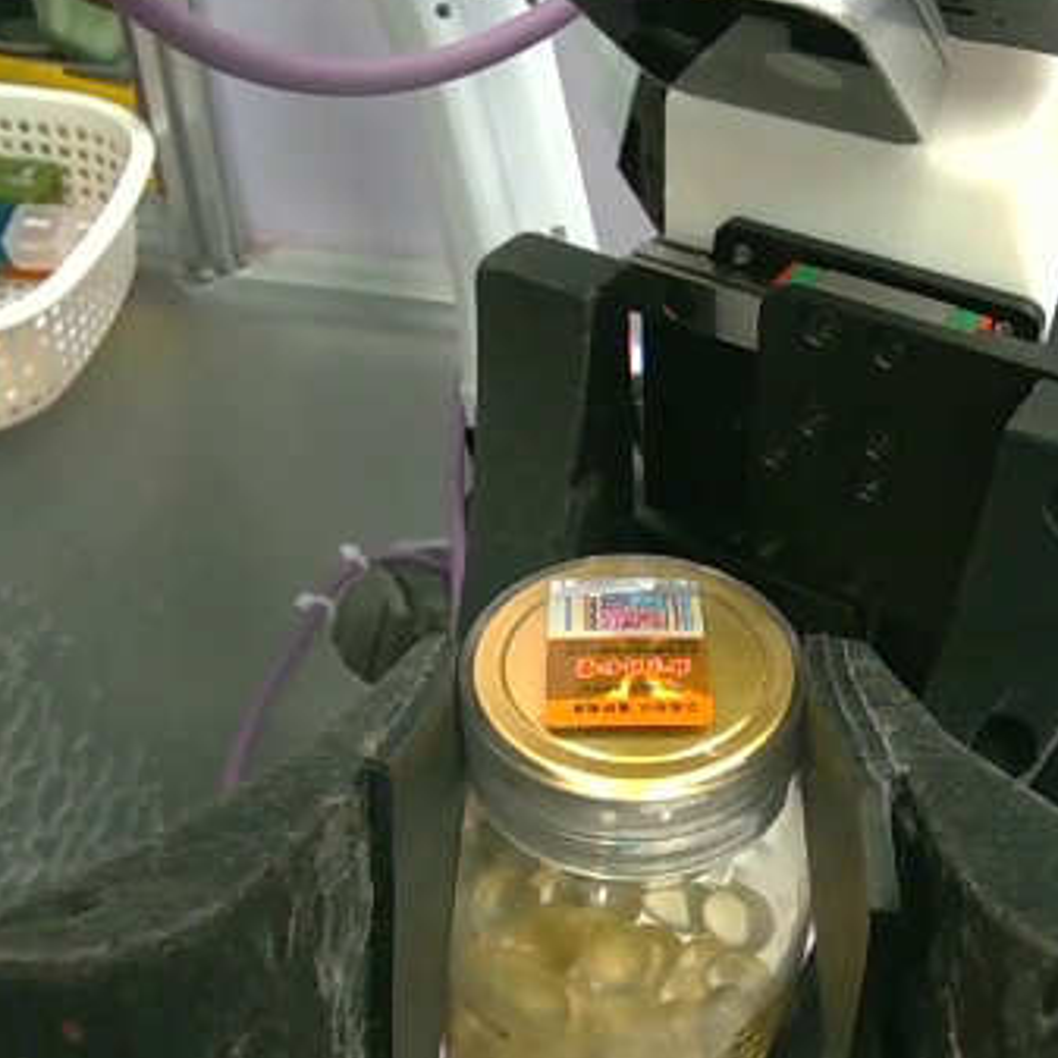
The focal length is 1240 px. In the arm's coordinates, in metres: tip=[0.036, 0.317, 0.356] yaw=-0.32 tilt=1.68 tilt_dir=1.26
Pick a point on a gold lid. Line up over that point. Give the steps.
Gold lid: pixel (623, 795)
Spot straight below the gripper: (640, 662)
Offset right in the picture ≈ -0.002 m
Offset up in the picture ≈ -0.025 m
Picture right, in the arm's axes = (cos(yaw), sin(yaw)) = (cos(-0.32), sin(-0.32)) = (0.949, -0.315)
Picture up, in the arm's axes = (-sin(yaw), cos(yaw)) = (0.315, 0.949)
Move = offset right × picture right + offset up × picture up = -0.002 × (0.949, -0.315) + (-0.025) × (0.315, 0.949) = (-0.010, -0.023) m
Goal = tip + move = (0.036, 0.317) + (-0.010, -0.023) = (0.026, 0.294) m
Length of the move = √((-0.010)² + (-0.023)²) = 0.025 m
Already lined up (within 0.02 m)? 0.025 ≥ 0.02, so no
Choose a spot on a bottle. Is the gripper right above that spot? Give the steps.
Bottle: pixel (632, 912)
Spot straight below the gripper: (640, 662)
Offset right in the picture ≈ 0.001 m
Offset up in the picture ≈ -0.030 m
Picture right, in the arm's axes = (cos(yaw), sin(yaw)) = (cos(-0.32), sin(-0.32)) = (0.949, -0.315)
Picture up, in the arm's axes = (-sin(yaw), cos(yaw)) = (0.315, 0.949)
Move = offset right × picture right + offset up × picture up = 0.001 × (0.949, -0.315) + (-0.030) × (0.315, 0.949) = (-0.009, -0.029) m
Goal = tip + move = (0.036, 0.317) + (-0.009, -0.029) = (0.027, 0.288) m
Length of the move = √((-0.009)² + (-0.029)²) = 0.030 m
Lined up (within 0.02 m)? 0.030 ≥ 0.02, so no
